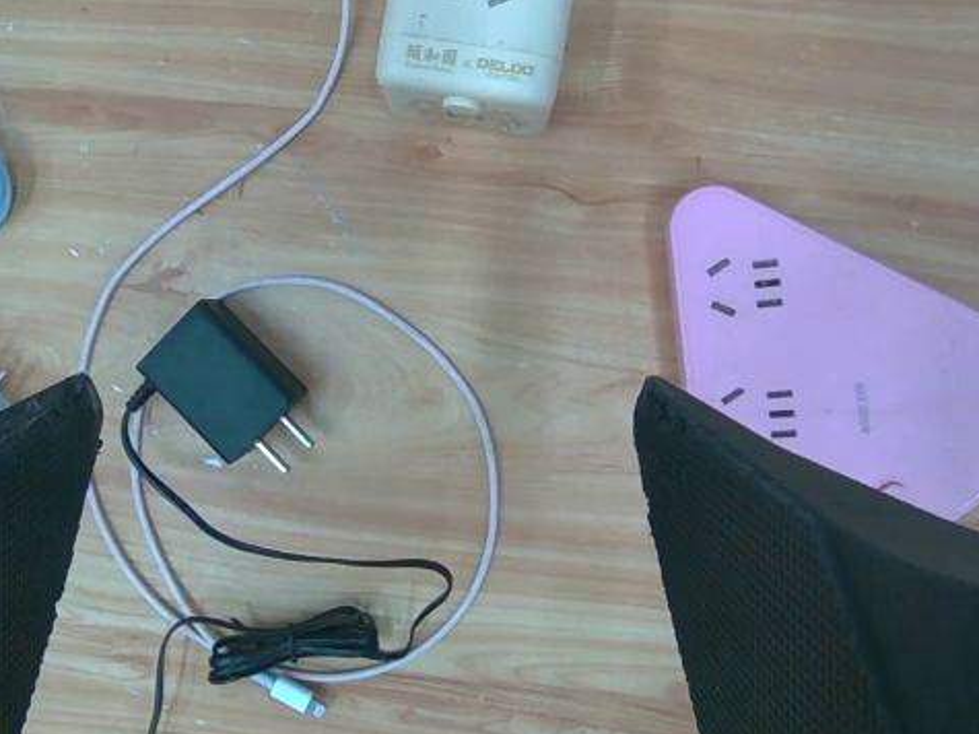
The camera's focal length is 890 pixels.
Starting at the plug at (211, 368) in the picture, which direction, left or right, leads horizontally to the pink power strip?
Answer:
right
Were the photo reflected across its vertical midline, where would the pink power strip end up, left or right?
Answer:
left
Which way should I slide the crop box to centre the plug, right or left?
Answer:
left
